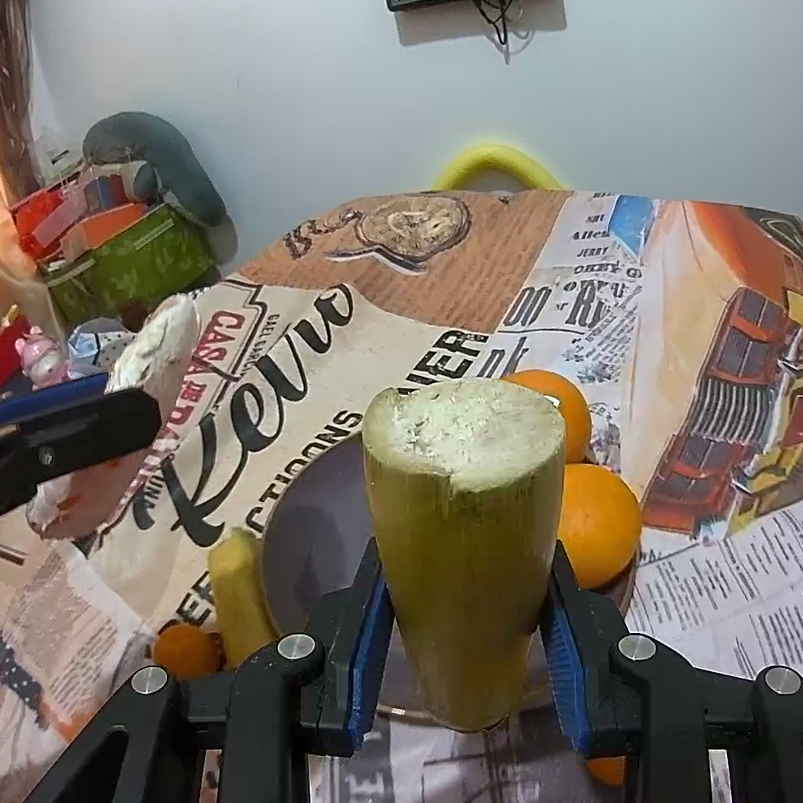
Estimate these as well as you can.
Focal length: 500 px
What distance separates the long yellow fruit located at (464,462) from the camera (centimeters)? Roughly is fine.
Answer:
7cm
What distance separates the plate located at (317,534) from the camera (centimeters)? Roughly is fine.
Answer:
27cm
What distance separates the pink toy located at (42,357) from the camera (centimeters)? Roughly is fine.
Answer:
71cm
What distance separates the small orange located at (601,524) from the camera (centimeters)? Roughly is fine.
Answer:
21cm
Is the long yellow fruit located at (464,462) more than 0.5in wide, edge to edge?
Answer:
yep
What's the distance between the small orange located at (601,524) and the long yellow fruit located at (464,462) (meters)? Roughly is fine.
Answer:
0.16m
